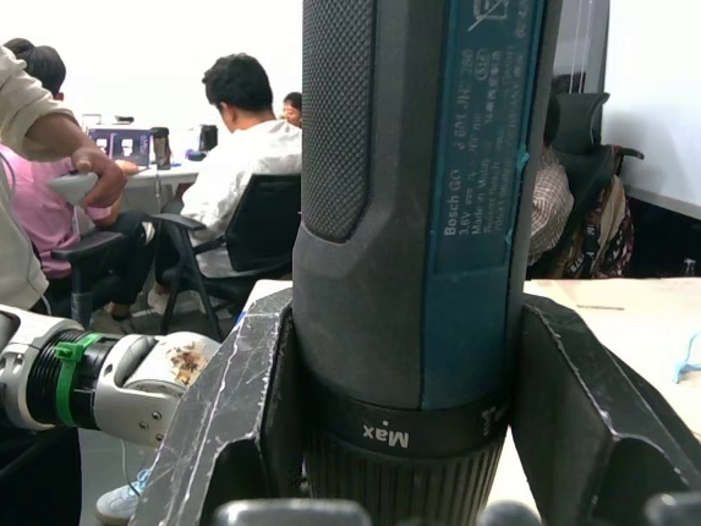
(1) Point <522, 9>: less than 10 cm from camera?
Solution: Yes
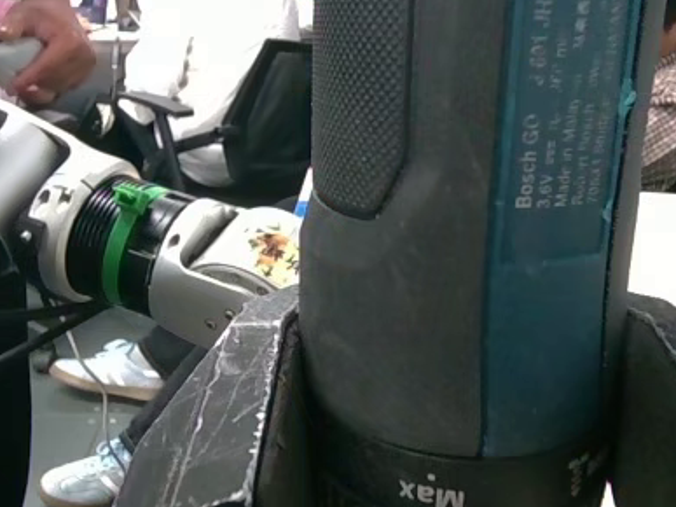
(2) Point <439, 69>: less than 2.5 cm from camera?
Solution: No
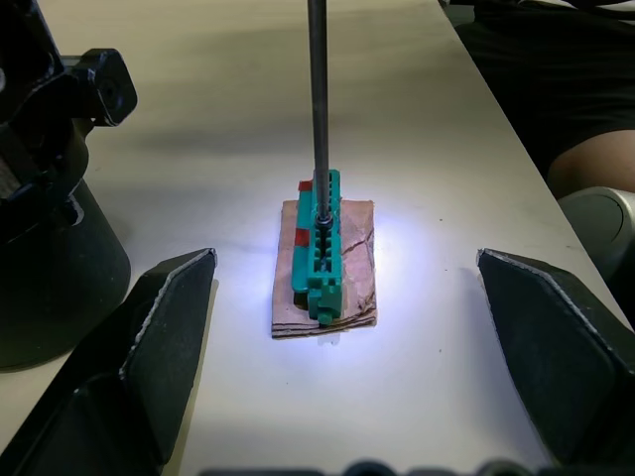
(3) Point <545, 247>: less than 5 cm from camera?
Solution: No
